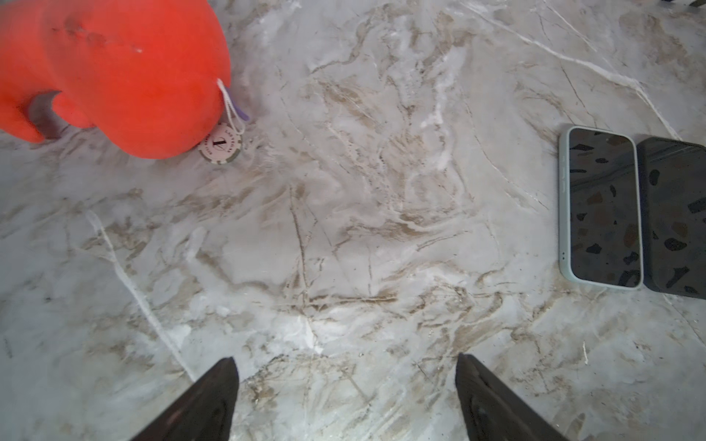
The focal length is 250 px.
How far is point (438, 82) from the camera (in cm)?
26.9
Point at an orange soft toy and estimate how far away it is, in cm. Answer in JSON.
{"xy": [133, 58], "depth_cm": 15.9}
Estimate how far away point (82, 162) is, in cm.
23.0
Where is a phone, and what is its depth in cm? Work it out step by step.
Location: (599, 196)
Edge pixels: (600, 129), (601, 285)
Size in the image = sqrt((601 - 600)^2 + (285 - 129)^2) = 156 px
Real size: about 14.9 cm
Distance = focal length * real size / size in the image = 250 * 14.9 / 156 = 23.9 cm
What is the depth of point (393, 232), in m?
0.24
